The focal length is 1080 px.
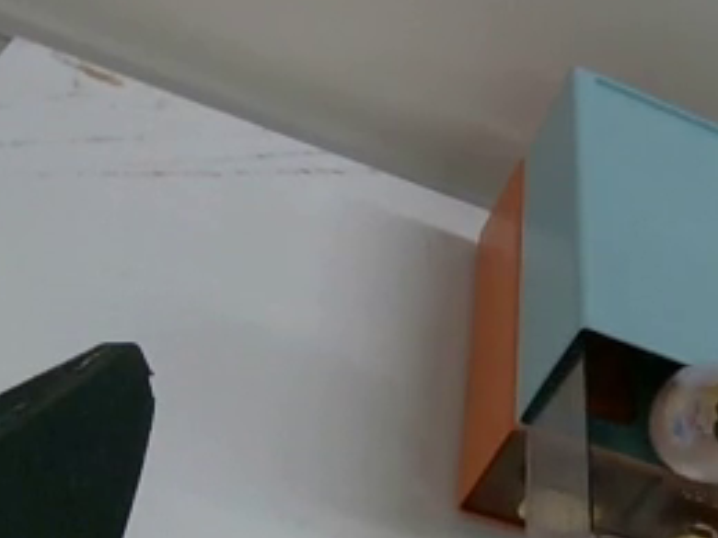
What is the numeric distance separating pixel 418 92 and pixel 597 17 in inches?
5.25

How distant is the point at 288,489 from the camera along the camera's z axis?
53.1 cm

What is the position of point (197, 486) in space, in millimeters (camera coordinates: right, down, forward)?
(-73, 101, 517)

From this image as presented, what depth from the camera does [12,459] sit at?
11.4 cm

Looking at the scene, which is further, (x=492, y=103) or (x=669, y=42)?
(x=492, y=103)

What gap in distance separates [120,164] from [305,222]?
0.374ft

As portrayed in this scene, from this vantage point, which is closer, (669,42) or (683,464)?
(683,464)

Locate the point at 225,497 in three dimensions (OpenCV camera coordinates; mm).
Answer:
(-61, 106, 516)

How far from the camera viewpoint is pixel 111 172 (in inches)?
25.67

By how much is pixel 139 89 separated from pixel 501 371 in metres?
0.317

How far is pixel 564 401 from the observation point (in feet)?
1.545

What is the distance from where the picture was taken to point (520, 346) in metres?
0.530

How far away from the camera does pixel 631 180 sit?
0.560 meters

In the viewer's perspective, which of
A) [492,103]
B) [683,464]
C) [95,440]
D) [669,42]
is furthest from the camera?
[492,103]

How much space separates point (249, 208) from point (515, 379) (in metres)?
0.221

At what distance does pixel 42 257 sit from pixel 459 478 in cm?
24.6

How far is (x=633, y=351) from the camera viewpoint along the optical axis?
1.532 ft

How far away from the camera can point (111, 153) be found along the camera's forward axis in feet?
2.179

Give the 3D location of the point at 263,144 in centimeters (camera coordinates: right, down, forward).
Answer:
(-6.0, -8.1, 71.9)

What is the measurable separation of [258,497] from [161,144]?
0.257 meters

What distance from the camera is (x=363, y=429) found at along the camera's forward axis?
0.574 meters

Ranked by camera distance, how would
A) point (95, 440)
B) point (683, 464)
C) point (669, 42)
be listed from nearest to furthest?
1. point (95, 440)
2. point (683, 464)
3. point (669, 42)

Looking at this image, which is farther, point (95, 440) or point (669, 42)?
point (669, 42)
